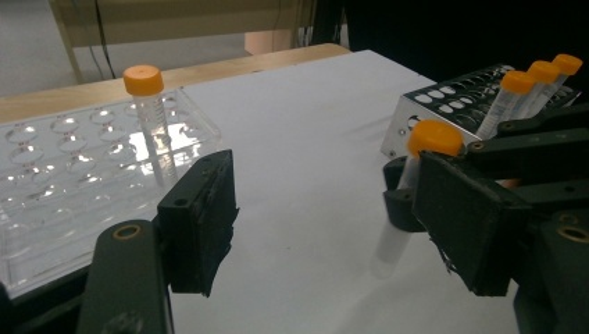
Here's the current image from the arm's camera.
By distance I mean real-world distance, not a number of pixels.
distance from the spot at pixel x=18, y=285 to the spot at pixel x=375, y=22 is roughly 56.5 in
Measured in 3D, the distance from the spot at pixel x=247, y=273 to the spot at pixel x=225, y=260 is 0.8 in.
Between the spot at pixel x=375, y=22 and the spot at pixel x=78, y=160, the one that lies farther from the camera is the spot at pixel x=375, y=22.
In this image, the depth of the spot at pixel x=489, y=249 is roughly 2.7 in.
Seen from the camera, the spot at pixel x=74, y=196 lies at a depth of 7.3 in.
